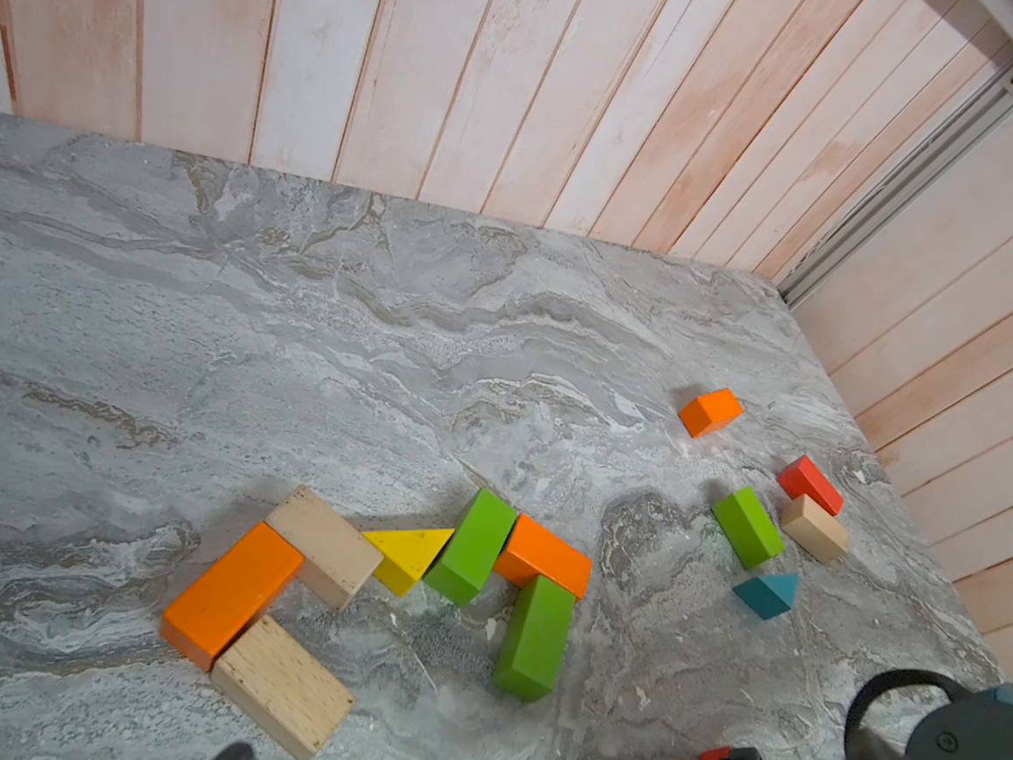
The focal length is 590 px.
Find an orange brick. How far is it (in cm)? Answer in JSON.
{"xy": [232, 594], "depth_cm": 27.6}
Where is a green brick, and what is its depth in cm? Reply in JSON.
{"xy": [475, 544], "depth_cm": 35.4}
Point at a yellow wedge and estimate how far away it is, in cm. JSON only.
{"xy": [408, 553], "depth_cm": 33.1}
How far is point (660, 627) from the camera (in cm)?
43.0
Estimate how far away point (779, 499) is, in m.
0.588
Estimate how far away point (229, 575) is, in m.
0.280
